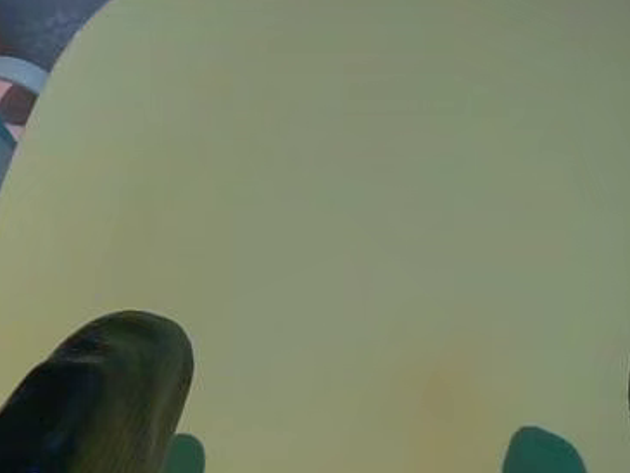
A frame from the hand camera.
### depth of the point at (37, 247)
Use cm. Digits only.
19.3

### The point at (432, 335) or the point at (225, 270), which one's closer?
point at (432, 335)

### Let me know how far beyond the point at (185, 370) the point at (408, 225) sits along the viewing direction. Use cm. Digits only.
6.0

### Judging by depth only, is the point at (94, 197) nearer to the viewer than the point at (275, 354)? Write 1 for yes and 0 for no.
0

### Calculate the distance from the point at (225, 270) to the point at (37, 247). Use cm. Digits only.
5.7

